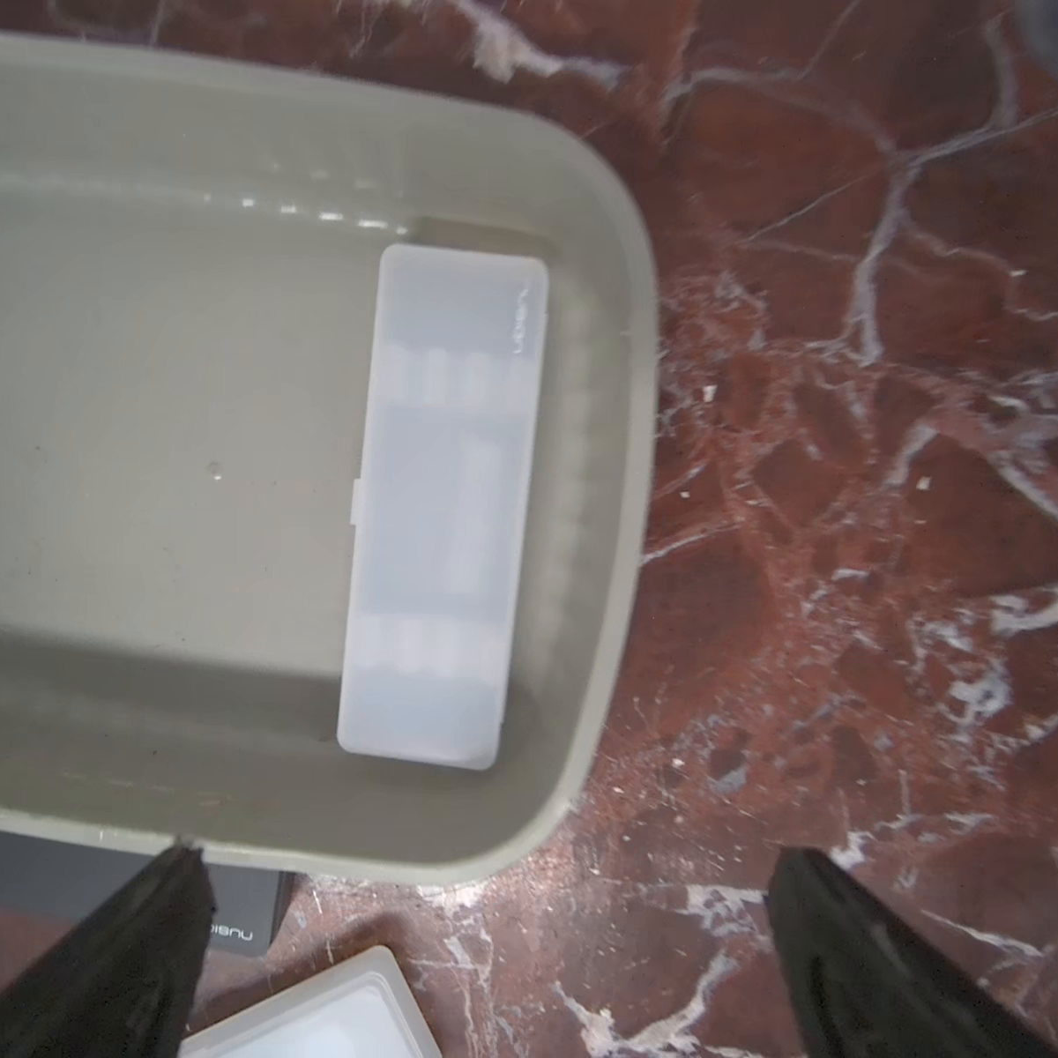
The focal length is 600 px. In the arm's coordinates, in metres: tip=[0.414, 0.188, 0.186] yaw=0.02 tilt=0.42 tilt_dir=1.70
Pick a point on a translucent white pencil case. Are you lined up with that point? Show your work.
Translucent white pencil case: at (443, 514)
Where the gripper would land: (509, 646)
Gap right in the image ≈ -0.028 m
Gap up in the image ≈ 0.051 m
Image right, in the arm's axes = (cos(yaw), sin(yaw)) = (cos(0.02), sin(0.02)) = (1.000, 0.020)
Image up, in the arm's axes = (-sin(yaw), cos(yaw)) = (-0.020, 1.000)
Move = gap right × image right + gap up × image up = -0.028 × (1.000, 0.020) + 0.051 × (-0.020, 1.000) = (-0.029, 0.050) m
New position = tip + move = (0.414, 0.188) + (-0.029, 0.050) = (0.385, 0.238) m
Length of the move = √((-0.029)² + 0.050²) = 0.058 m
Lined up (within 0.02 m)? 0.058 ≥ 0.02, so no
